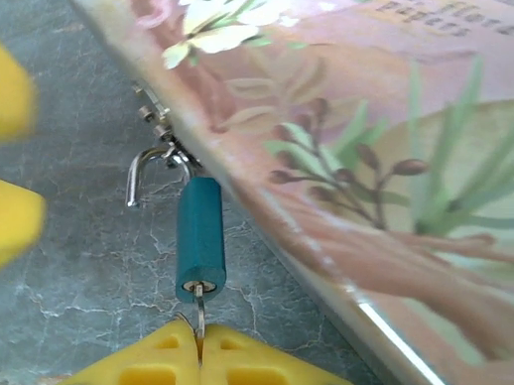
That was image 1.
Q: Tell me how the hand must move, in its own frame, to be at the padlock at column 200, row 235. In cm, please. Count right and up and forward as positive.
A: [-0.1, +2.2, +1.4]
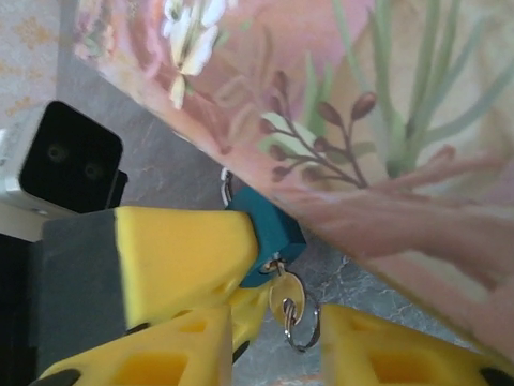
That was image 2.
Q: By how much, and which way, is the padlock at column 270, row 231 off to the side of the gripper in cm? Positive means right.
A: -0.2
